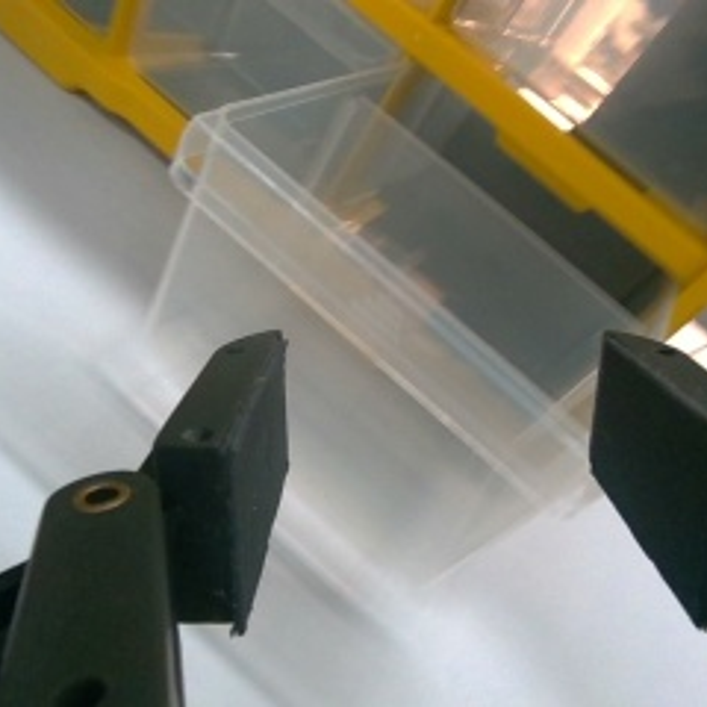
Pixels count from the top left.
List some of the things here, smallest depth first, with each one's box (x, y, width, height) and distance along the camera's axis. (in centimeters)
- clear plastic bin: [136, 71, 500, 506]; 13.5 cm
- clear plastic bin: [133, 0, 262, 115]; 26.6 cm

